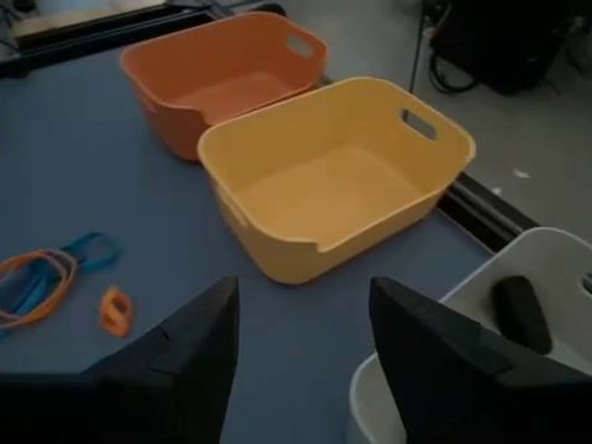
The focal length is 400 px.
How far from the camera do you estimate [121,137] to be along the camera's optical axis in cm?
44.1

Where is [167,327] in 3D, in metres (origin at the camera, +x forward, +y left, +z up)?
(0.072, 0.024, -0.019)

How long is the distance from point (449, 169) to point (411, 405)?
0.303m

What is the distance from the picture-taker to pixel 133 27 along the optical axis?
1.947 ft

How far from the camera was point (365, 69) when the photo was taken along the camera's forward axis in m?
2.260

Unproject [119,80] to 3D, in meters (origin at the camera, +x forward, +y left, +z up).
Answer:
(0.517, 0.236, 0.188)

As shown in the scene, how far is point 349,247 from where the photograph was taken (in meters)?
0.313

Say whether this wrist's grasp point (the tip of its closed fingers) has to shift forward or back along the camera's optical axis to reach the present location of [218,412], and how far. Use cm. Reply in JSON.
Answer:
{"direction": "back", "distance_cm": 2.8}

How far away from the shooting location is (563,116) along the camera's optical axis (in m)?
2.031

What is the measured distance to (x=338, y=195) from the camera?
15.52 inches

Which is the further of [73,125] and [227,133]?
[73,125]

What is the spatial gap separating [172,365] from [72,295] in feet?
0.980

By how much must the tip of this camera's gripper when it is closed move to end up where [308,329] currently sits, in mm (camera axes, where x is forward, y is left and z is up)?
(193, -6, -62)

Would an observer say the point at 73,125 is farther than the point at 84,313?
Yes

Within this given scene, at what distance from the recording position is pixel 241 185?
0.383 meters

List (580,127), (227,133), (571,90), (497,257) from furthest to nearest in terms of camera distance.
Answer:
(571,90)
(580,127)
(227,133)
(497,257)

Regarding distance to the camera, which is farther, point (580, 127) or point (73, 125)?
point (580, 127)

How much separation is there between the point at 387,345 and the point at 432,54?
2600 mm

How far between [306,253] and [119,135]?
0.962 ft

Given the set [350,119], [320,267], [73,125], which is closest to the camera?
[320,267]

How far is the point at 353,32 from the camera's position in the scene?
2.544 metres

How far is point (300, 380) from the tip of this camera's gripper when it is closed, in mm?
190

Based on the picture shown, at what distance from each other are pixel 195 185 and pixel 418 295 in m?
0.335

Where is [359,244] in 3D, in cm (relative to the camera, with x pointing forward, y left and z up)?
(32.3, -5.0, -1.8)

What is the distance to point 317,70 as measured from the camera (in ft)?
1.440

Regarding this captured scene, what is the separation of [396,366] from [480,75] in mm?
2444

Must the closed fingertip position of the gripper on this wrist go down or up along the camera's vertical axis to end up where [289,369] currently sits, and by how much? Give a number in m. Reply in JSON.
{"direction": "down", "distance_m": 0.085}
